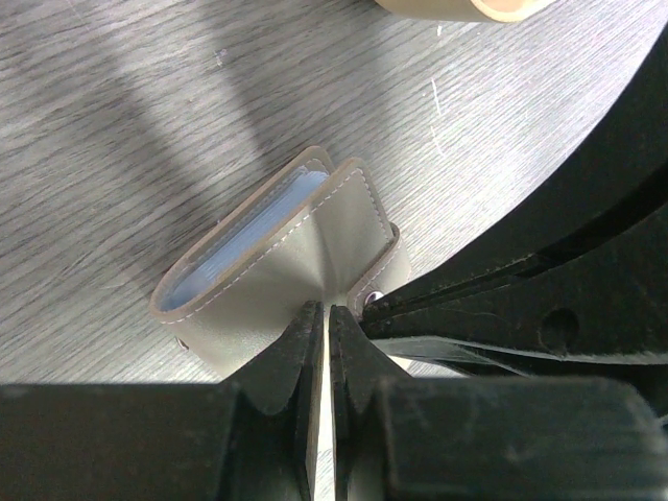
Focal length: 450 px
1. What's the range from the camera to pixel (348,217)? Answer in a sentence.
The range from the camera to pixel (348,217) is 14.3 centimeters.
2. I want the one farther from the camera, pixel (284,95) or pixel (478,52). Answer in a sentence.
Of pixel (284,95) and pixel (478,52), the more distant from the viewpoint is pixel (478,52).
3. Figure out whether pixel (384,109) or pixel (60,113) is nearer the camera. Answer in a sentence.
Looking at pixel (60,113) and pixel (384,109), what sits nearer the lens is pixel (60,113).
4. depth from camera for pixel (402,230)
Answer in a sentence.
Pixel (402,230) has a depth from the camera of 20.1 centimeters.
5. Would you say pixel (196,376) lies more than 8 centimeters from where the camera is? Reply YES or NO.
YES.
